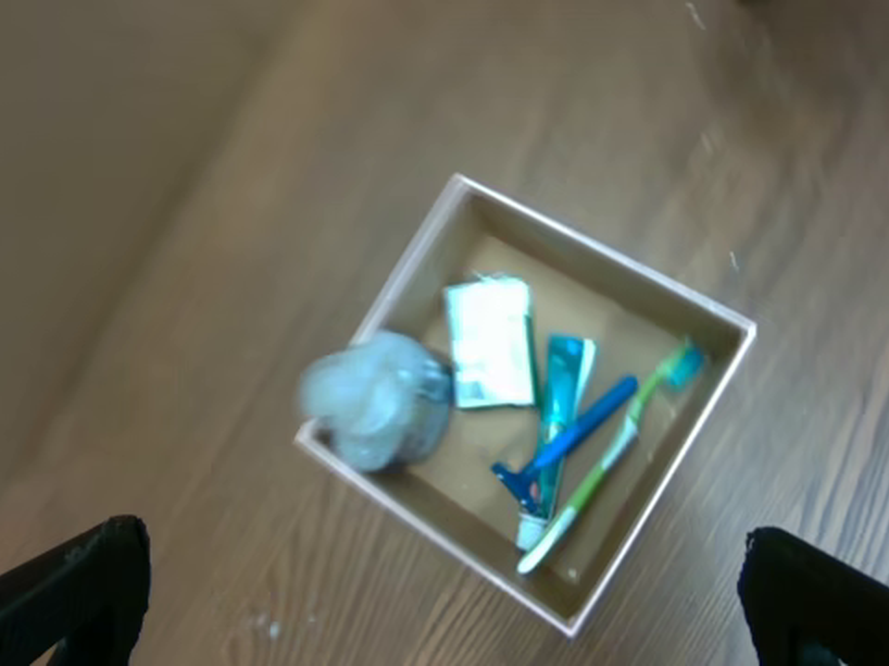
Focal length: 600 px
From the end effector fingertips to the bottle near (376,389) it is 23 cm.
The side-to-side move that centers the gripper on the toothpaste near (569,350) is 8 cm right.
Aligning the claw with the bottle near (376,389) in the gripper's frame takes 4 cm left and 9 cm down.
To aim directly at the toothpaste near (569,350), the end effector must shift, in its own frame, down.
